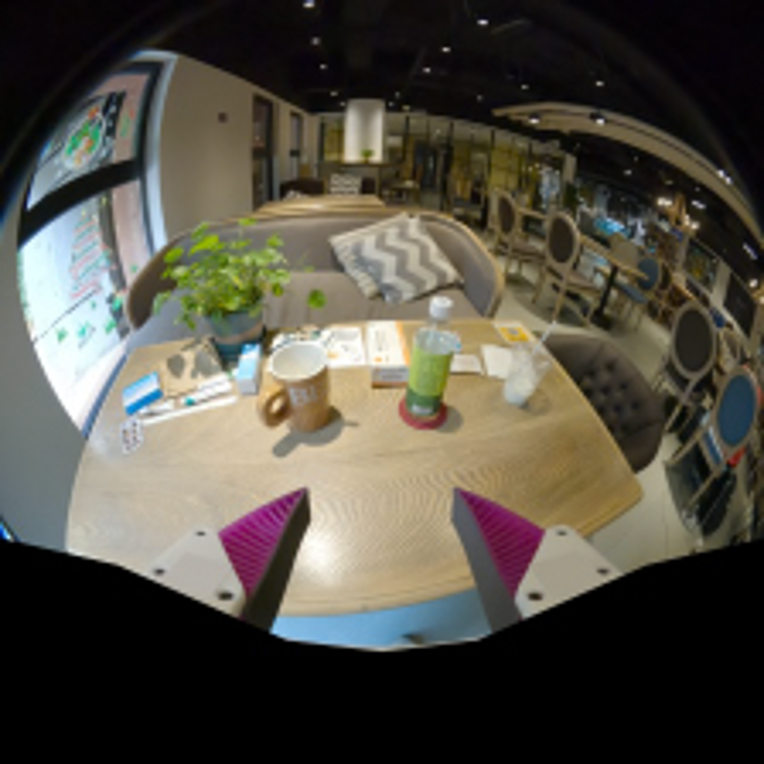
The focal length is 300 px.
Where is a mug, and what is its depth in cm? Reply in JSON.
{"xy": [291, 400], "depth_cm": 42.1}
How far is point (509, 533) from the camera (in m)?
0.097
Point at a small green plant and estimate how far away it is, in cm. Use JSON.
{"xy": [230, 277], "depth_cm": 49.0}
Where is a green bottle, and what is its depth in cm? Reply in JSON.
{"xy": [434, 342], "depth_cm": 41.7}
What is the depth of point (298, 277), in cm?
141.5
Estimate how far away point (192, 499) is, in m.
0.362
